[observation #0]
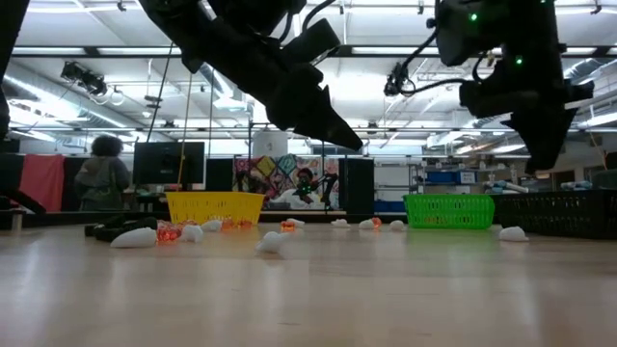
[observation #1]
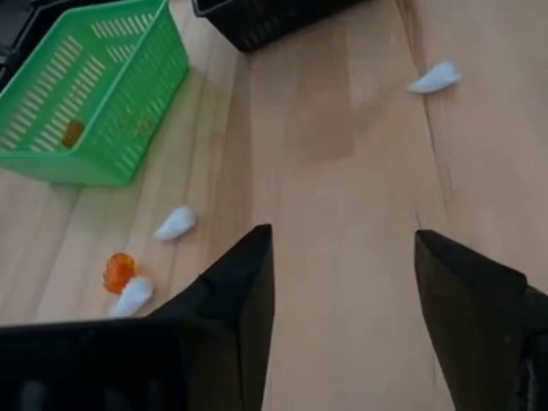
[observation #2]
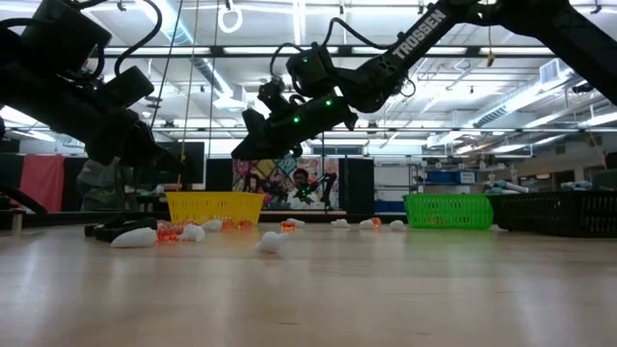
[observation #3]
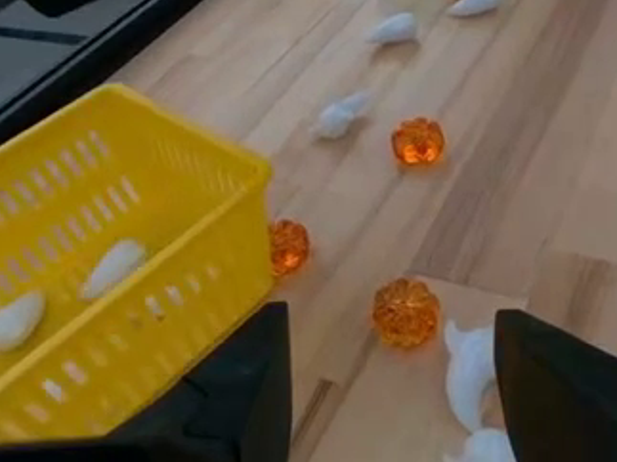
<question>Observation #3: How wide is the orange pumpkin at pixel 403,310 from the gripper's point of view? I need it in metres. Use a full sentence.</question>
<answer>The physical width of the orange pumpkin at pixel 403,310 comes out to 0.023 m.</answer>
